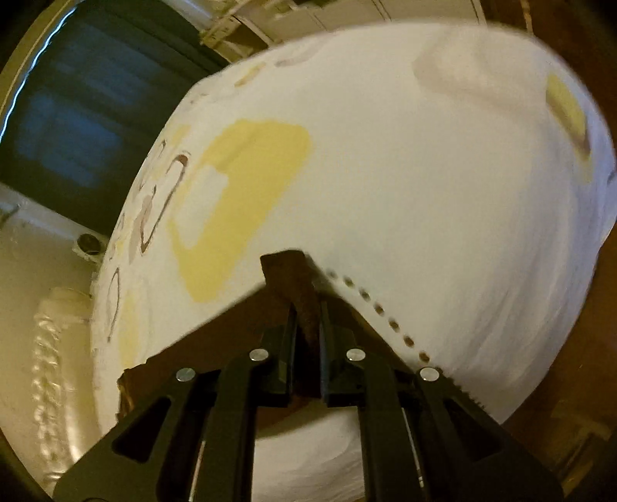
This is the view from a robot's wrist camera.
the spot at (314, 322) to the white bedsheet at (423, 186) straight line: 9 cm
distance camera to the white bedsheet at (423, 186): 11 cm
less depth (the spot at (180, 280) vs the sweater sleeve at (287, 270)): the sweater sleeve at (287, 270)
